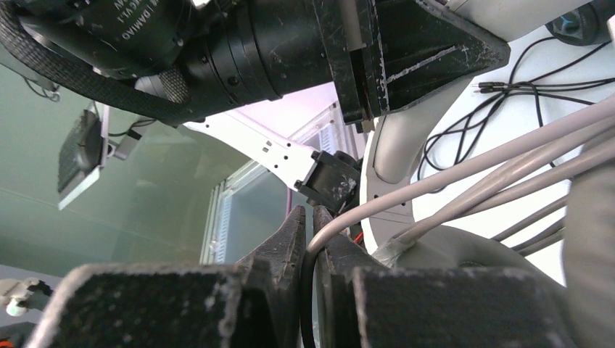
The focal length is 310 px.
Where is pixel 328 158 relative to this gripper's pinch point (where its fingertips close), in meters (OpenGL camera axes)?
(0.026, 0.040, -0.283)

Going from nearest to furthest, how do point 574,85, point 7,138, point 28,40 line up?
point 28,40
point 574,85
point 7,138

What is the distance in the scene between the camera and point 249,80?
16.3cm

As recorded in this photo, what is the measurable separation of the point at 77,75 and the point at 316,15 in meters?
0.102

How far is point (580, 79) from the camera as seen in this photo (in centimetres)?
38.6

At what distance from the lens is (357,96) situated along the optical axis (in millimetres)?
161

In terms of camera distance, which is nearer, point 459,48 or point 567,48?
point 459,48

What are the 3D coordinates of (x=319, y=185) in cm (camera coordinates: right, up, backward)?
(1.3, -1.5, -43.1)

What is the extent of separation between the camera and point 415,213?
46.7 centimetres

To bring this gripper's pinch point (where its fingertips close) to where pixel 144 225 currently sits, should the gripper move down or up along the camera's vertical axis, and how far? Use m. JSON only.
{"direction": "down", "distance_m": 0.229}

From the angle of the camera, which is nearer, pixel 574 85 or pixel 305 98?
pixel 574 85

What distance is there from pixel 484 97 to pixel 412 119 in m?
0.352

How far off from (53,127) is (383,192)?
1.301m

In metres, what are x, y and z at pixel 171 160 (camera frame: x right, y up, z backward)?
(-0.566, 0.057, -1.271)

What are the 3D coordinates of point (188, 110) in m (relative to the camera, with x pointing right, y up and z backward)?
(-0.068, 0.036, -0.176)

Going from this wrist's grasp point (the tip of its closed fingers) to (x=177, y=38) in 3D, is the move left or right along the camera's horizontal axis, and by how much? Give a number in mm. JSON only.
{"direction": "left", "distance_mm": 57}

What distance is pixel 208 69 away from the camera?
159 millimetres

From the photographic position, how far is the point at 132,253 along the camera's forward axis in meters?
1.645

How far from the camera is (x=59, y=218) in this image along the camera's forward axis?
1386 mm

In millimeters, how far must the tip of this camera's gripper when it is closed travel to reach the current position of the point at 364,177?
65

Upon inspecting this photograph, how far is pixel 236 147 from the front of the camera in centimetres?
44.2

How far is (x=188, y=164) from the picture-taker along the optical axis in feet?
4.263

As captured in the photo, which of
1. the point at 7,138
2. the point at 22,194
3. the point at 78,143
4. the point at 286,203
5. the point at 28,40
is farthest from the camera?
the point at 22,194

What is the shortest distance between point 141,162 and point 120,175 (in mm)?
116

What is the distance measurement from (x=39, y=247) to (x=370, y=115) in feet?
6.399

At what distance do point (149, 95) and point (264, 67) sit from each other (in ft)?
0.208

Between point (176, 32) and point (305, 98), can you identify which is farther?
point (305, 98)
